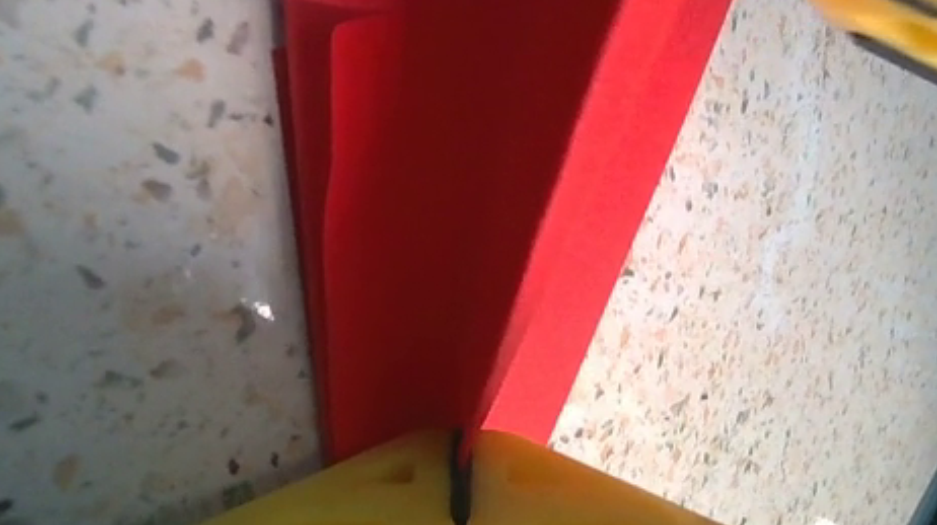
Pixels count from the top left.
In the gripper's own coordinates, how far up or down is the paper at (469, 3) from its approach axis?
It's 5.4 centimeters up in the gripper's frame.

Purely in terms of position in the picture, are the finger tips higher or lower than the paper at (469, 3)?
The finger tips are lower in the picture.

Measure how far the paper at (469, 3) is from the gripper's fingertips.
I'd put it at 5.4 centimeters.

